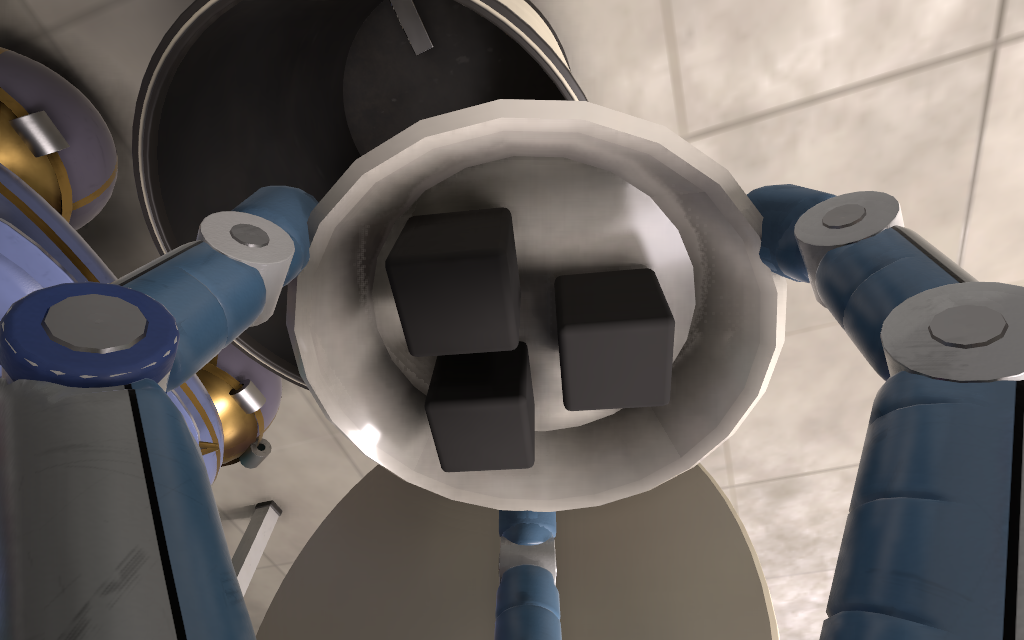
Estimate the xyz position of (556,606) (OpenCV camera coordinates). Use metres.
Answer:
(0.012, 0.078, 0.139)

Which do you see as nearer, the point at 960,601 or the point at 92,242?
the point at 960,601

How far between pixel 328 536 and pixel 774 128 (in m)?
0.580

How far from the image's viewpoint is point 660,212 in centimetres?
12.4

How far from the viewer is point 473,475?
0.515 feet

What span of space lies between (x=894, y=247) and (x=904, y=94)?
62.1cm

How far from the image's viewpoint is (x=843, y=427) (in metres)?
0.800

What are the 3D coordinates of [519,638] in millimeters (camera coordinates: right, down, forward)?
(2, 80, 128)

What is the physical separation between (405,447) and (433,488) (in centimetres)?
1.5

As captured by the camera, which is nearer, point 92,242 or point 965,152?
point 965,152

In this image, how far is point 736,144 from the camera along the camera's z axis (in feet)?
1.871

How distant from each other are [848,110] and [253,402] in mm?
743

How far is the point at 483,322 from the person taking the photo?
0.113m

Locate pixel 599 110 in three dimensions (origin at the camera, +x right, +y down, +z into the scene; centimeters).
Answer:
(1.6, -3.8, 9.4)

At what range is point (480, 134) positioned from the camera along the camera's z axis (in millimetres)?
97

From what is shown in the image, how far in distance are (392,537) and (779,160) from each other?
56.1cm

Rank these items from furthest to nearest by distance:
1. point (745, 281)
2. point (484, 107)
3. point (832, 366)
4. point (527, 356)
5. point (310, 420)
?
1. point (310, 420)
2. point (832, 366)
3. point (527, 356)
4. point (745, 281)
5. point (484, 107)

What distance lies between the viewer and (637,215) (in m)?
0.125

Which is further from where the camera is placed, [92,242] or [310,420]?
[310,420]

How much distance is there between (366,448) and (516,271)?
0.219 feet

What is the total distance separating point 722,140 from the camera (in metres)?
0.568

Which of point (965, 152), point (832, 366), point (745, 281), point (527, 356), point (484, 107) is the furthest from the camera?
point (832, 366)

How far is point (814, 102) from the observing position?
0.544m
